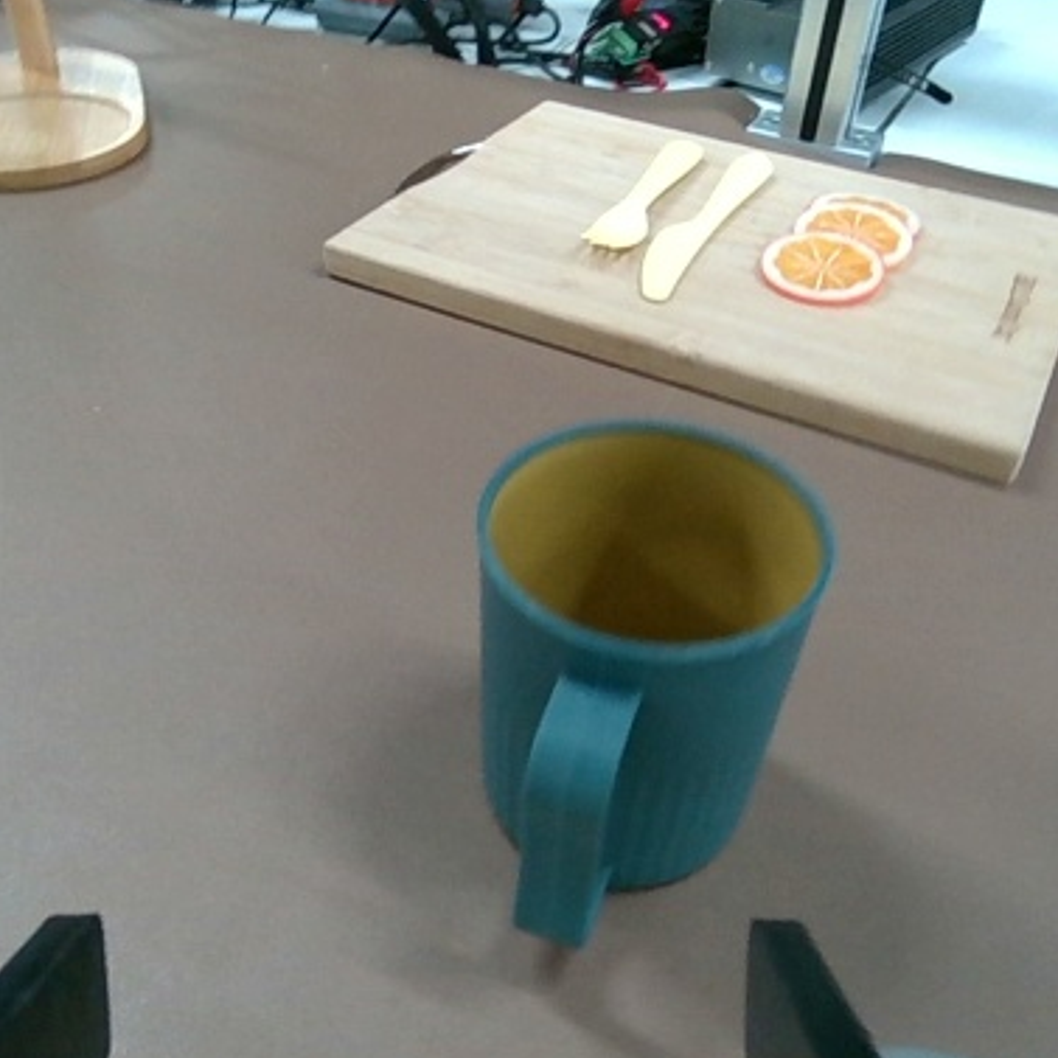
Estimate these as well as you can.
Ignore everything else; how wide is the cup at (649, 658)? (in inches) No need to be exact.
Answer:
About 3 in across.
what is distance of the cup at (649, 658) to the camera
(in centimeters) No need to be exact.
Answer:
Roughly 23 cm from the viewpoint.
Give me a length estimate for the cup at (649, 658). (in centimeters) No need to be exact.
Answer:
Approximately 12 cm.
